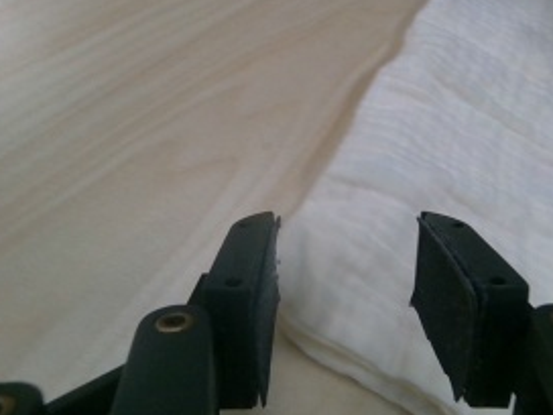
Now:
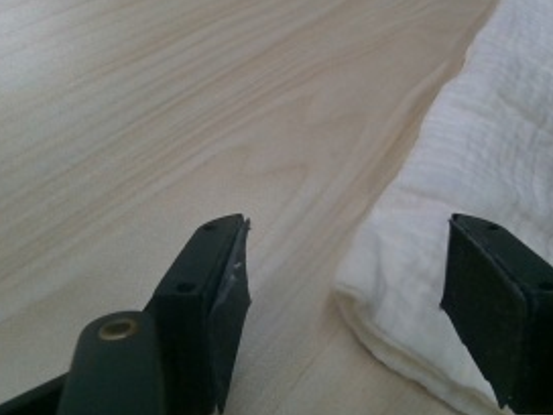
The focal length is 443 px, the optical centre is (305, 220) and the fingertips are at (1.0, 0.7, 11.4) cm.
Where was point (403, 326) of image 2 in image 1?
[331, 321]
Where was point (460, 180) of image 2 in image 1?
[391, 166]
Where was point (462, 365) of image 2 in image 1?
[392, 357]
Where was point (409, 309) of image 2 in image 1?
[337, 303]
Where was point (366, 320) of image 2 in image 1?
[291, 318]
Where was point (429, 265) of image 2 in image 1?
[358, 256]
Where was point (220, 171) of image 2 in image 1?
[145, 169]
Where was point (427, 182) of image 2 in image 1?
[358, 170]
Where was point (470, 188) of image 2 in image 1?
[402, 174]
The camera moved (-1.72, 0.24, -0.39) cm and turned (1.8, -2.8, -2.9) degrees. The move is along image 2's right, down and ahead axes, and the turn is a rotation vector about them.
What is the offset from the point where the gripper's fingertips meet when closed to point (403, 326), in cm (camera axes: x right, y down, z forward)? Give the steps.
In image 1: (331, 321)
Lens distortion: small
Corrected for the turn = (331, 321) rotated by (-1.8, 2.8, 2.9) degrees = (348, 338)
Parallax in x = 348 - 403 = -55 px
Pixels from centre = 348 - 305 = 43 px
Depth = (focal length * move right - pixels from centre * move ahead) / parallax = (443 * (-1.72) - 43 * (-0.39)) / (-55) = (-761.96 - (-16.77)) / (-55) = -745.19 / (-55) = 13.5 cm
Right of the camera = (x - centre x) * depth / focal length = (403 - 305) * 13.5 / 443 = 3.0 cm
Down from the camera = (y - centre y) * depth / focal length = (326 - 220) * 13.5 / 443 = 3.2 cm
Offset = (right, down, depth) - fingertips = (3.0, 3.2, 13.5) - (1.0, 0.7, 11.4) = (2.0, 2.5, 2.1) cm
If I closed now, would that point be between the fingertips? no
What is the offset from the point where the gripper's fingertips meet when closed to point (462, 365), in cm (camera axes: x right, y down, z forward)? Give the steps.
In image 1: (392, 357)
Lens distortion: small
Corrected for the turn = (392, 357) rotated by (-1.8, 2.8, 2.9) degrees = (408, 379)
Parallax in x = 408 - 462 = -54 px
Pixels from centre = 408 - 305 = 103 px
Depth = (focal length * move right - pixels from centre * move ahead) / parallax = (443 * (-1.72) - 103 * (-0.39)) / (-54) = (-761.96 - (-40.17)) / (-54) = -721.79 / (-54) = 13.4 cm
Right of the camera = (x - centre x) * depth / focal length = (462 - 305) * 13.4 / 443 = 4.7 cm
Down from the camera = (y - centre y) * depth / focal length = (365 - 220) * 13.4 / 443 = 4.4 cm
Offset = (right, down, depth) - fingertips = (4.7, 4.4, 13.4) - (1.0, 0.7, 11.4) = (3.7, 3.7, 2.0) cm
If I closed now, would that point be between the fingertips? no
